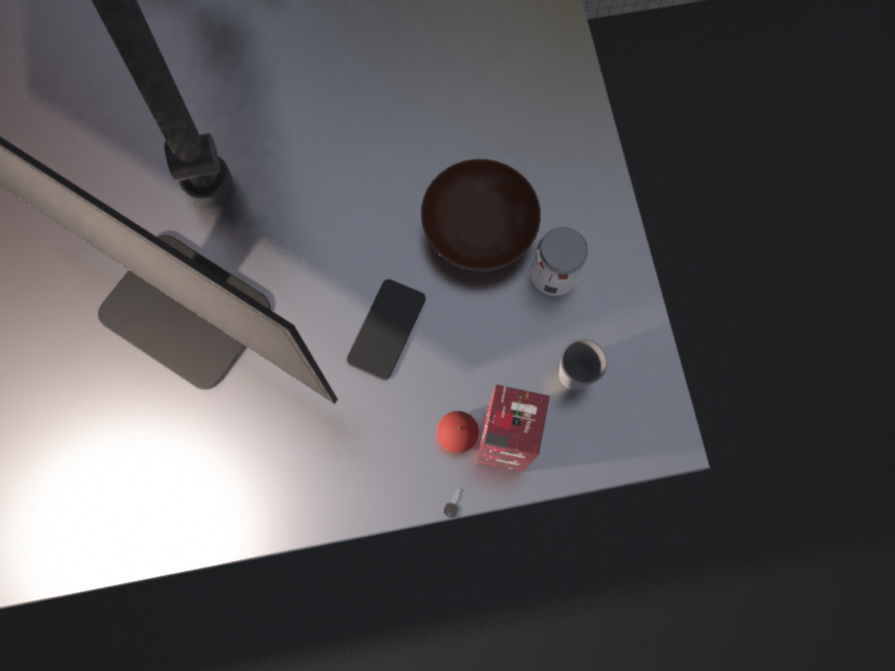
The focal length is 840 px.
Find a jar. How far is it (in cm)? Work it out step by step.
Position in the image: (558, 261)
Edges: (536, 250), (581, 272)
Size in the image = sqrt((581 - 536)^2 + (272 - 250)^2) = 50 px
Real size: about 7.2 cm
Distance from the camera = focal length * real size / size in the image = 840 * 7.2 / 50 = 121.0 cm
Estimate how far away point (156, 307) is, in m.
1.258
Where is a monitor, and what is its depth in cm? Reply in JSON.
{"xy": [172, 275], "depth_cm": 91.7}
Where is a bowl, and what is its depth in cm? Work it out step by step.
Position in the image: (480, 214)
Edges: (439, 173), (521, 256)
Size in the image = sqrt((521 - 439)^2 + (256 - 173)^2) = 117 px
Real size: about 18.0 cm
Distance from the camera = focal length * real size / size in the image = 840 * 18.0 / 117 = 129.2 cm
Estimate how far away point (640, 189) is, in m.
2.120
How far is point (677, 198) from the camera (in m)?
2.115
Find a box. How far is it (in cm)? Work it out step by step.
Position in the image: (513, 428)
Edges: (485, 422), (542, 434)
Size in the image = sqrt((542 - 485)^2 + (434 - 422)^2) = 58 px
Real size: about 7.1 cm
Distance from the camera = focal length * real size / size in the image = 840 * 7.1 / 58 = 102.8 cm
